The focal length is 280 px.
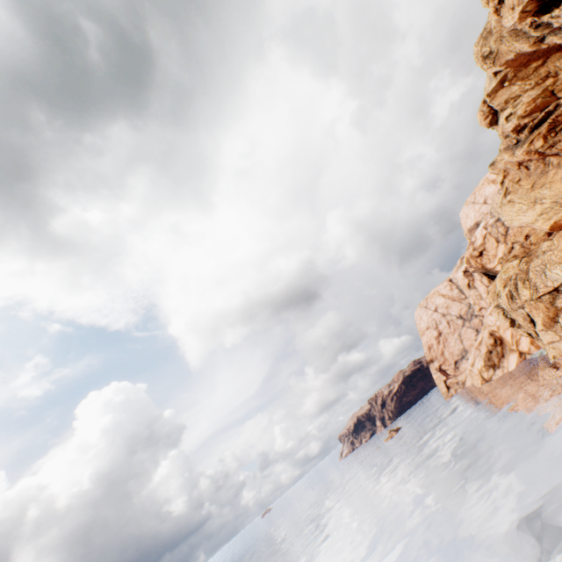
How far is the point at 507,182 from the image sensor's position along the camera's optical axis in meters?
48.3

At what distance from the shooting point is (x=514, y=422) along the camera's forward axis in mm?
36125

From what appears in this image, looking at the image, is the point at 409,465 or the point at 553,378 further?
the point at 409,465

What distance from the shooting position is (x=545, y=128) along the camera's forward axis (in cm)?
3625

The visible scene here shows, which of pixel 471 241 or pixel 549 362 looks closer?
pixel 549 362

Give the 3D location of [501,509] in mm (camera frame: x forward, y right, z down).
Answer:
(23391, 18384, 19041)

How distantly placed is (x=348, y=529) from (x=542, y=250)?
5865cm

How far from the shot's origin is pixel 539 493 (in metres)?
21.8

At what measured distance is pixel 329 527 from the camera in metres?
59.2

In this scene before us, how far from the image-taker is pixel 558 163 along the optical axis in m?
40.6

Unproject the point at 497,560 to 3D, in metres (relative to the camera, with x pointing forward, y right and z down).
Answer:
(19.23, 14.82, 19.14)

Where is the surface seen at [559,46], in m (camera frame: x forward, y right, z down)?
(28.69, 28.46, -23.89)

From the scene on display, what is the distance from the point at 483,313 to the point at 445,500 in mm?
58461

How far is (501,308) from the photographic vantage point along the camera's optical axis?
55781 millimetres

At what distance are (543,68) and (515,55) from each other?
225 inches

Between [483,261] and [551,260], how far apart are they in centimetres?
2575

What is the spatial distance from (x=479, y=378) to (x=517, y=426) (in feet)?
128

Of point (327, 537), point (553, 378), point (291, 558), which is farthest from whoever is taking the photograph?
point (291, 558)

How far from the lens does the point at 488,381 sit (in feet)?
215

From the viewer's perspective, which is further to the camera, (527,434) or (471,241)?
(471,241)

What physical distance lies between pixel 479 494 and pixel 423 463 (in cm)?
2466

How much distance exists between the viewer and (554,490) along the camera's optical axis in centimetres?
2084

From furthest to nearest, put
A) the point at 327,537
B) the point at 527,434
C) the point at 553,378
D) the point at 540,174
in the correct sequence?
the point at 327,537 → the point at 540,174 → the point at 553,378 → the point at 527,434
